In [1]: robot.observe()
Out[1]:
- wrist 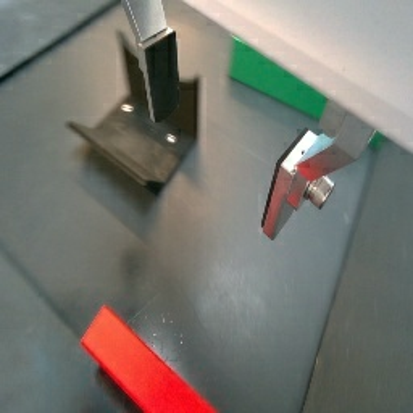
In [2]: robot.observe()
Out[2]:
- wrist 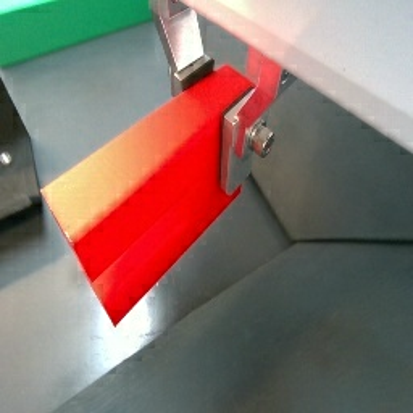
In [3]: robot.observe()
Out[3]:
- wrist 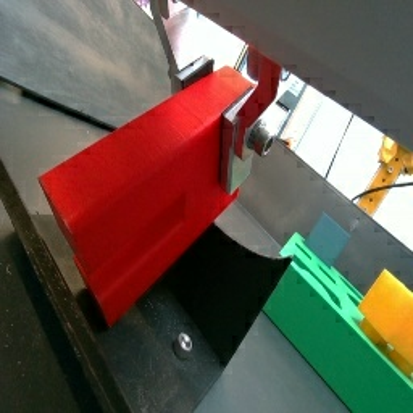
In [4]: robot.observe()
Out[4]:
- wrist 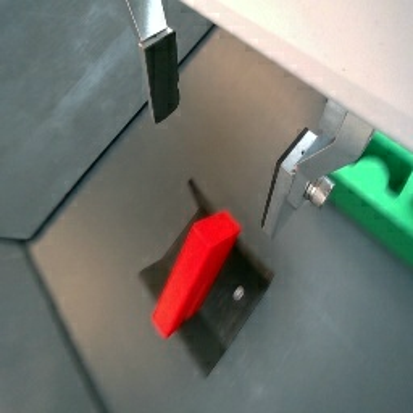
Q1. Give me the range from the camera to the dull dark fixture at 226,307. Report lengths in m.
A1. 0.309 m

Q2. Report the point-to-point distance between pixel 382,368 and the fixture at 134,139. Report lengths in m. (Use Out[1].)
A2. 0.307 m

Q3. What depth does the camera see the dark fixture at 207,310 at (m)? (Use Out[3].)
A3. 0.165 m

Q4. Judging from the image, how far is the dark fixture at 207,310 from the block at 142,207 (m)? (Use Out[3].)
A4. 0.086 m

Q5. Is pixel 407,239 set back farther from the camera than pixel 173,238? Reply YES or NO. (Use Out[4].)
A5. NO

